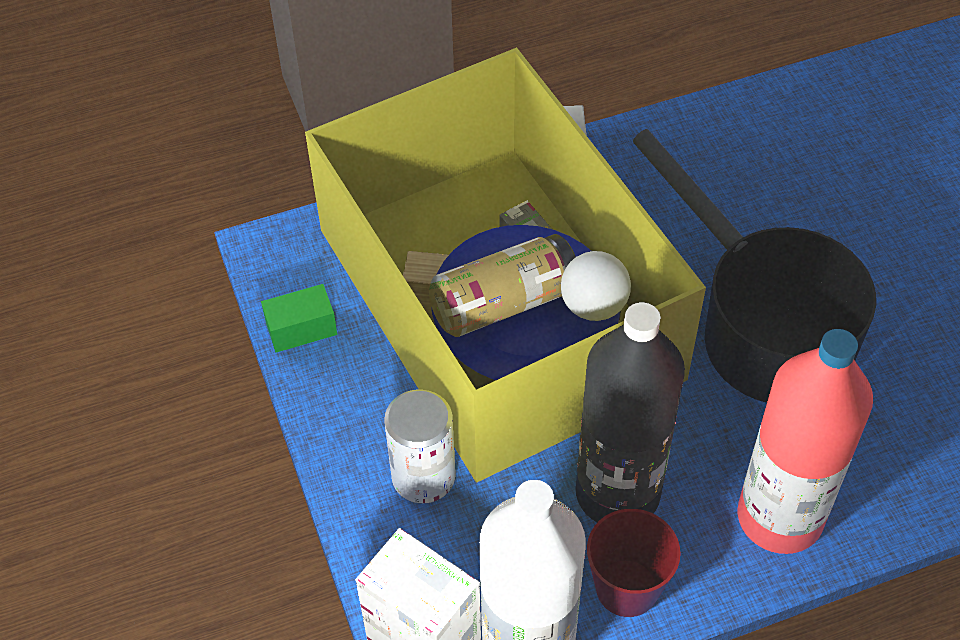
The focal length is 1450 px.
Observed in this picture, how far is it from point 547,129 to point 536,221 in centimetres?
10.4

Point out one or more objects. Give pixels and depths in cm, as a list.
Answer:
- can (420,445): 138.7 cm
- block (299,318): 156.9 cm

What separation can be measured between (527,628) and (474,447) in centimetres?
24.6

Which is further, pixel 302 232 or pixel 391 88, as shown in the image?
pixel 391 88

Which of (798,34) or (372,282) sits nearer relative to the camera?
(372,282)

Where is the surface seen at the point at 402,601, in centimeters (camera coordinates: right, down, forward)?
(-6.7, 24.2, 124.7)

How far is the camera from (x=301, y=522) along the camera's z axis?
8.194 feet

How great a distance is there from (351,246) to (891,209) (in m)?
0.637

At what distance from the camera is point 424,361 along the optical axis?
4.875 ft

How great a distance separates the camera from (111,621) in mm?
2397

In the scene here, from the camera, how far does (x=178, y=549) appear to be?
2471 millimetres

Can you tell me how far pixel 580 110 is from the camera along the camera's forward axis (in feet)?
5.661

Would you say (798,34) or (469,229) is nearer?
(469,229)

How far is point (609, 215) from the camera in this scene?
1.564 meters

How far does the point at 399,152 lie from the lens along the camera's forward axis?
164.8 centimetres

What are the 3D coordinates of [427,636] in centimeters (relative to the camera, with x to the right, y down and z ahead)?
(-4.5, 27.2, 124.5)

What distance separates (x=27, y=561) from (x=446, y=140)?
4.063ft

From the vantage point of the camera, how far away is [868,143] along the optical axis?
1.759 m
